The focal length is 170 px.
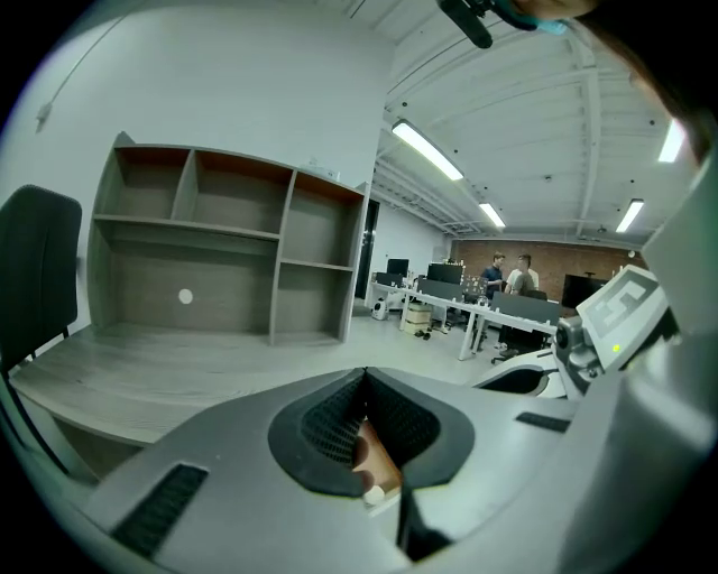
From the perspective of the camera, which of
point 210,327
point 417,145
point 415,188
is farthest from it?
point 415,188

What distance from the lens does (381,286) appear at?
3.50 meters

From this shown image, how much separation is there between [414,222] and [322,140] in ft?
13.47

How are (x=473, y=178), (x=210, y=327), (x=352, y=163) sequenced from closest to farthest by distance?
(x=210, y=327) < (x=352, y=163) < (x=473, y=178)

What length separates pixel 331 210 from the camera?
2.092 feet

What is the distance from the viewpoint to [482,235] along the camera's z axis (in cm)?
417.2

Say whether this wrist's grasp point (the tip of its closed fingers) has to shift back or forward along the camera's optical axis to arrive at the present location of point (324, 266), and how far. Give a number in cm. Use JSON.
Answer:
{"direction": "forward", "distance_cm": 42.1}

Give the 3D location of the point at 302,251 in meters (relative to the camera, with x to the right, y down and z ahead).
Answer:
(-0.216, -0.125, 0.608)

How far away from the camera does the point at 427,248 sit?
452.8 centimetres

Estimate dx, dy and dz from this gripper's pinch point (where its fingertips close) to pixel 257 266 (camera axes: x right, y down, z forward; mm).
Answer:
(-363, -118, 423)

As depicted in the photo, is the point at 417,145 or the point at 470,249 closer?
the point at 417,145

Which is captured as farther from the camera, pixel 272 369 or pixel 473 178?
pixel 473 178

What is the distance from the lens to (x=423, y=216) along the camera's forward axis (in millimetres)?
3950

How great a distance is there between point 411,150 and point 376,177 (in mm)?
1043

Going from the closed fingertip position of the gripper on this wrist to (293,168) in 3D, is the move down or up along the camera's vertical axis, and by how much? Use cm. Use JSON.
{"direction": "up", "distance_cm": 40.1}

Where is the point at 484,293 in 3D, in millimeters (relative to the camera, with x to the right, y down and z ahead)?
(1778, 118, 2123)

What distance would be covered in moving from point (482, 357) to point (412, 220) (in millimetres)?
3484

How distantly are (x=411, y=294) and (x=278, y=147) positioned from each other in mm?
2640

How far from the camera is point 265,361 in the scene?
0.40m

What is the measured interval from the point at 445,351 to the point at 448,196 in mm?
3011

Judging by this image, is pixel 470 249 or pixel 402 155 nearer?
pixel 402 155

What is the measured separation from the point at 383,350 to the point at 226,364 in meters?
2.04

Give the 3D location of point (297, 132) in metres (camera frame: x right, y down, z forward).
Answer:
(-0.241, -0.590, 0.502)

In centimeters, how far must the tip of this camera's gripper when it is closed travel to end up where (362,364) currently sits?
41.2

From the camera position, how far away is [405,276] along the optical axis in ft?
10.37

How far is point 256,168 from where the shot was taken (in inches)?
16.37

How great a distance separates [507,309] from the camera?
1618 millimetres
